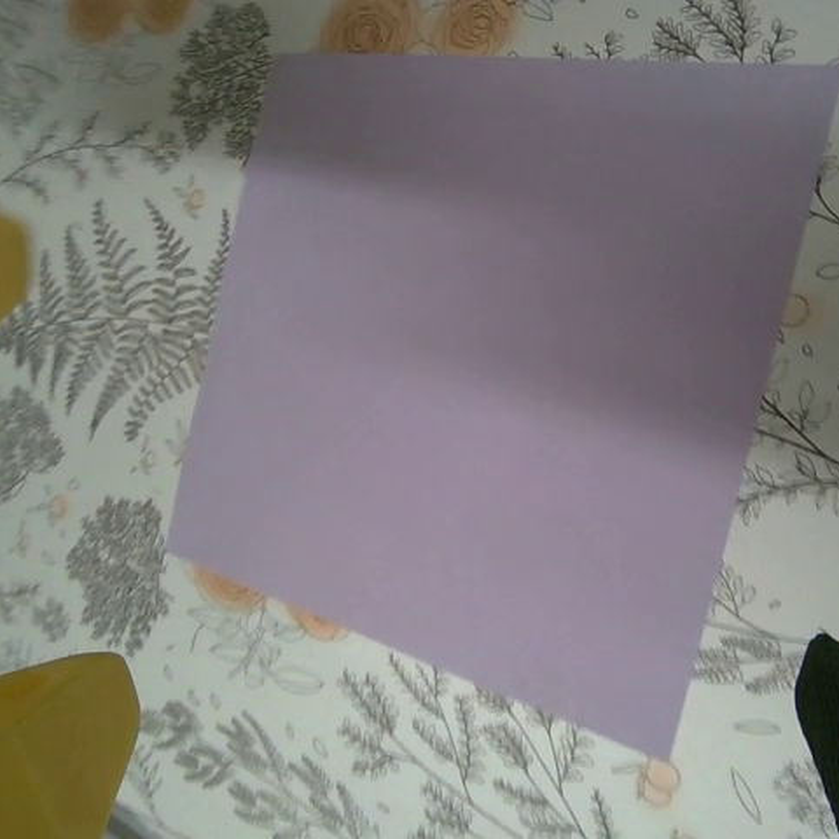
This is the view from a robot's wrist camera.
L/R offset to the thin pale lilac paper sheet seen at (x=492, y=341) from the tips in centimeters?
right: 0.8 cm

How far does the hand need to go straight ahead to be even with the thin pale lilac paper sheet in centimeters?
13.7 cm

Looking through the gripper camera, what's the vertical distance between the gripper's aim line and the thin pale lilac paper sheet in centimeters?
up: 0.2 cm

